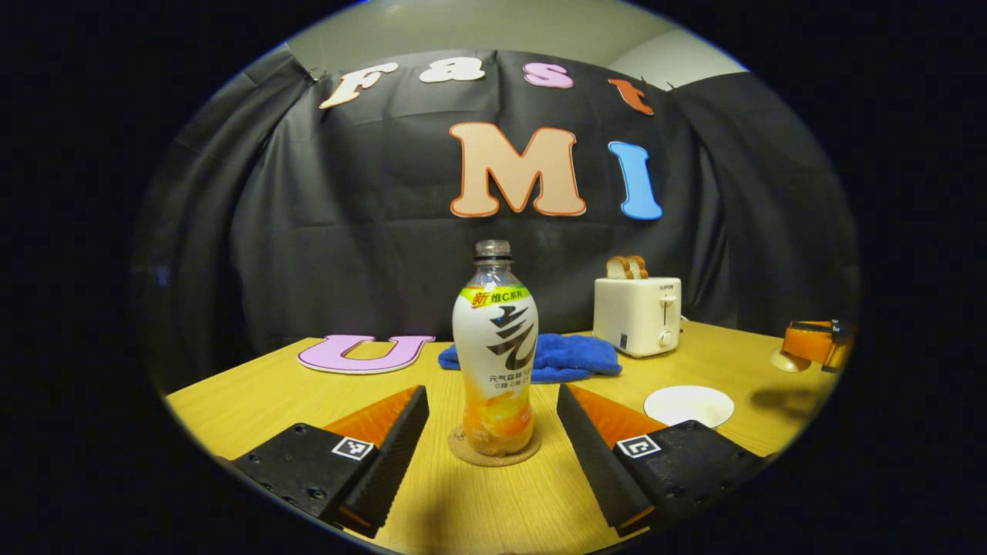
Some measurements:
After a horizontal mirror of the image, is the bottle seen at (495, 348) found to the right or left of the cup seen at (688, 405)? Answer: right
If the cup seen at (688, 405) slid sideways at a constant speed, which way, left or right, would get it out of the photo later? Answer: left
